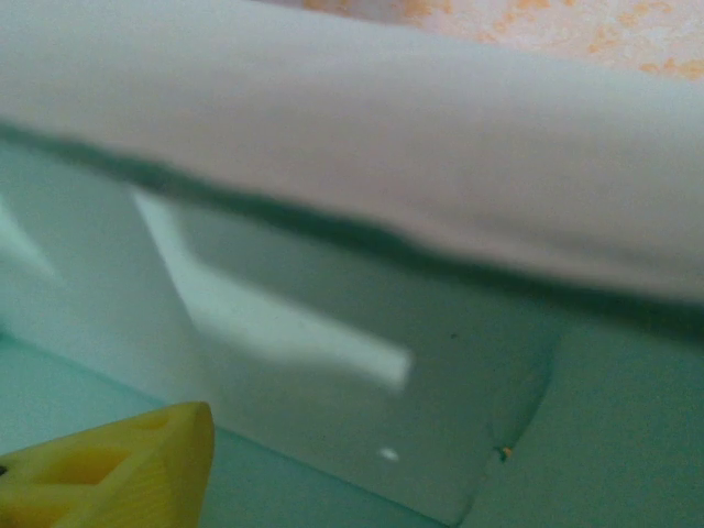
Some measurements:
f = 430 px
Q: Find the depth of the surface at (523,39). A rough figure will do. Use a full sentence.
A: Seen from the camera, the surface at (523,39) lies at a depth of 0.37 meters.
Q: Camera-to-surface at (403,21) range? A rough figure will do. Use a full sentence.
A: From the lens, the surface at (403,21) is about 0.39 meters away.
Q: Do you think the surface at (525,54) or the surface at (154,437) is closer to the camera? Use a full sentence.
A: In the comparison between the surface at (525,54) and the surface at (154,437), the closer to the camera is the surface at (154,437).
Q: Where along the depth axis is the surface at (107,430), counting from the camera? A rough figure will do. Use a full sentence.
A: In camera coordinates, the surface at (107,430) has a depth of 0.08 meters.
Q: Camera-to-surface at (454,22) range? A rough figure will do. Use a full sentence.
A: The depth of the surface at (454,22) is 0.37 meters.
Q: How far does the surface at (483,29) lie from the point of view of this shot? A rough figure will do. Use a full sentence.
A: The surface at (483,29) sits 0.37 meters from the camera.
